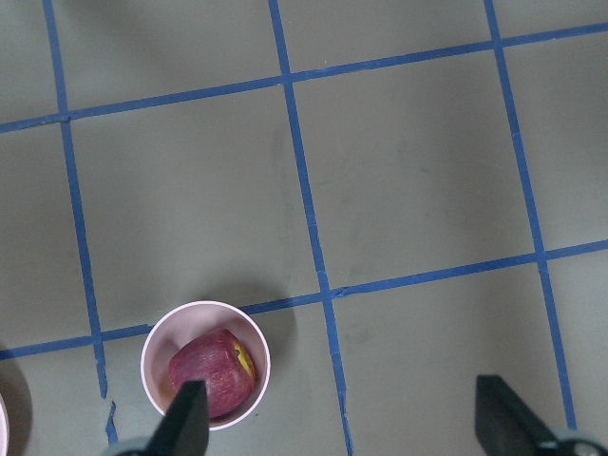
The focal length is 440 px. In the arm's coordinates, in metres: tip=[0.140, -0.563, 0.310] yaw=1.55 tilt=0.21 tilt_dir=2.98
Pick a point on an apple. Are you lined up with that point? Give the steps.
Apple: pixel (216, 358)
Spot straight below the gripper: (312, 315)
Gap right in the image ≈ -0.090 m
Gap up in the image ≈ -0.032 m
Image right, in the arm's axes = (cos(yaw), sin(yaw)) = (cos(1.55), sin(1.55)) = (0.021, 1.000)
Image up, in the arm's axes = (-sin(yaw), cos(yaw)) = (-1.000, 0.021)
Move = gap right · image right + gap up · image up = -0.090 · (0.021, 1.000) + (-0.032) · (-1.000, 0.021) = (0.030, -0.091) m
Goal = tip + move = (0.140, -0.563) + (0.030, -0.091) = (0.170, -0.654) m
Distance to move = √(0.030² + (-0.091)²) = 0.096 m
Lined up (within 0.02 m)? 0.096 ≥ 0.02, so no
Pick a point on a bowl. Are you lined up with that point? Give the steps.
Bowl: pixel (191, 320)
Spot straight below the gripper: (312, 315)
Gap right in the image ≈ -0.123 m
Gap up in the image ≈ -0.001 m
Image right, in the arm's axes = (cos(yaw), sin(yaw)) = (cos(1.55), sin(1.55)) = (0.021, 1.000)
Image up, in the arm's axes = (-sin(yaw), cos(yaw)) = (-1.000, 0.021)
Move = gap right · image right + gap up · image up = -0.123 · (0.021, 1.000) + (-0.001) · (-1.000, 0.021) = (-0.002, -0.123) m
Goal = tip + move = (0.140, -0.563) + (-0.002, -0.123) = (0.138, -0.686) m
Distance to move = √((-0.002)² + (-0.123)²) = 0.123 m
Lined up (within 0.02 m)? 0.123 ≥ 0.02, so no
